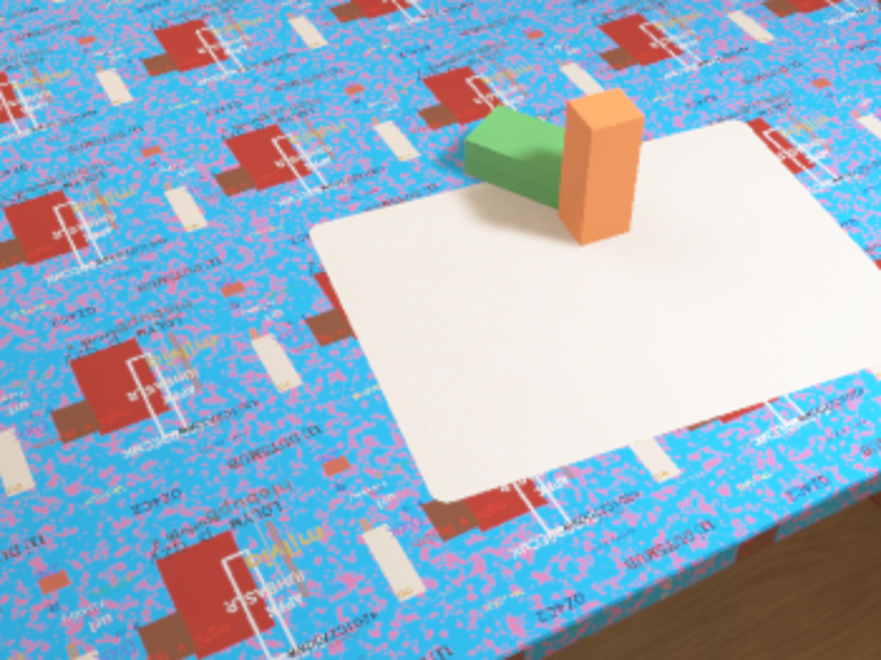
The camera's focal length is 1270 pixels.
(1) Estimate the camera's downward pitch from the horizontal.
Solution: 46°
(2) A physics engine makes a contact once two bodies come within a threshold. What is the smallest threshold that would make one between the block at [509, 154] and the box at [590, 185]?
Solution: 0.008 meters
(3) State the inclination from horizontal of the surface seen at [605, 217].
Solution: 90°
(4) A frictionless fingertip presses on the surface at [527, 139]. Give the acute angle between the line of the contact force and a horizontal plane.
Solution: 90°
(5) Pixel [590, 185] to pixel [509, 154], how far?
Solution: 0.104 meters
